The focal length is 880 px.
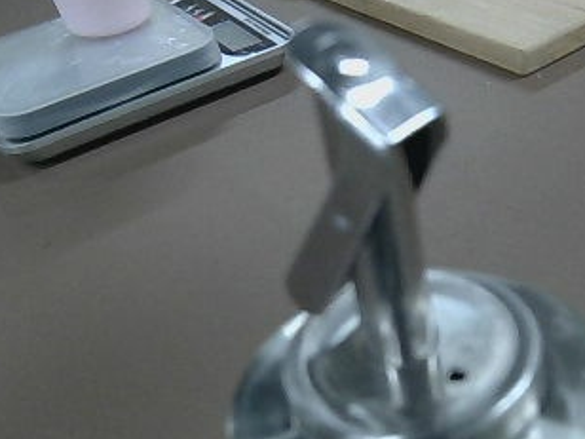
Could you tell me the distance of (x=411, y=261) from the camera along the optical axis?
0.328 feet

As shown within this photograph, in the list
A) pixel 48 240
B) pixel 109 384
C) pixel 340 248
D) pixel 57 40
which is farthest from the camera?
pixel 57 40

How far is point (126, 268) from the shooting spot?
1.478 feet

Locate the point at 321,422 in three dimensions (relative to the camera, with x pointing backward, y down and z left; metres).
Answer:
(-0.101, 0.024, -0.003)

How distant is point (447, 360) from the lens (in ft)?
0.344

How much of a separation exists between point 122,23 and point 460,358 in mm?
536

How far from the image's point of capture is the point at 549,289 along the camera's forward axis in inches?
14.48

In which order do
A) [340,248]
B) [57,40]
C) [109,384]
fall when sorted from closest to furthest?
[340,248] → [109,384] → [57,40]

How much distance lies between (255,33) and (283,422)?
530 millimetres

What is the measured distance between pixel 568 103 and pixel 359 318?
422mm

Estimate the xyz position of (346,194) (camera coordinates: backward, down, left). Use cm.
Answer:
(-9.5, -0.3, -0.6)

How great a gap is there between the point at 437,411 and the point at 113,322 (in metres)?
0.334

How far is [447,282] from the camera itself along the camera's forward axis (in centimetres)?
11.6

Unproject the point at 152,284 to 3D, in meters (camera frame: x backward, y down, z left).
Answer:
(-0.435, 0.032, 0.067)

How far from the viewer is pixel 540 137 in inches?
18.53

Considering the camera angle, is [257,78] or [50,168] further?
[257,78]

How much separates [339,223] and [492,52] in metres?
0.476

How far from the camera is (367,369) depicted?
105mm

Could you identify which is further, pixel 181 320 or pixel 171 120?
pixel 171 120

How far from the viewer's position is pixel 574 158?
1.464 ft

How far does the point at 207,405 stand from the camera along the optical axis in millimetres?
356

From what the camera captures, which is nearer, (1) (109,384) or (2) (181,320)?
(1) (109,384)
